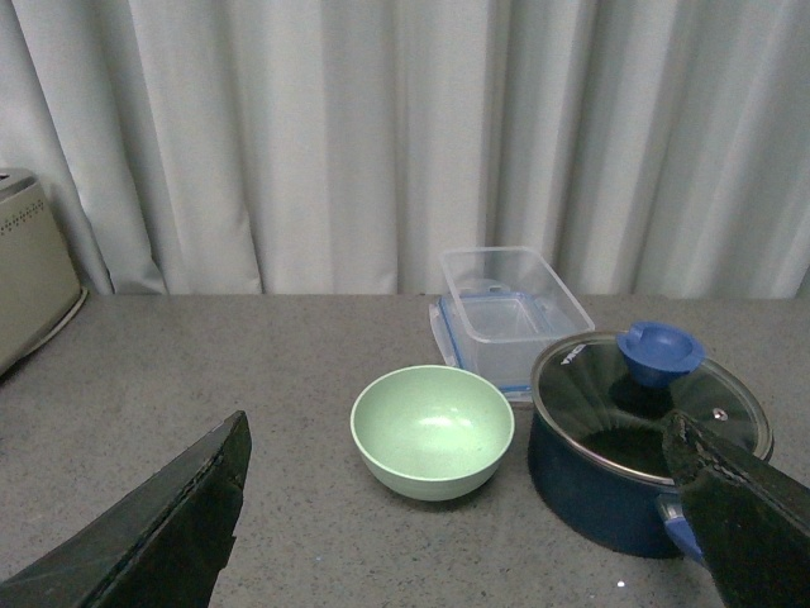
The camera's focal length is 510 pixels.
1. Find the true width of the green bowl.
129 mm.
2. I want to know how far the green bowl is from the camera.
465 mm.
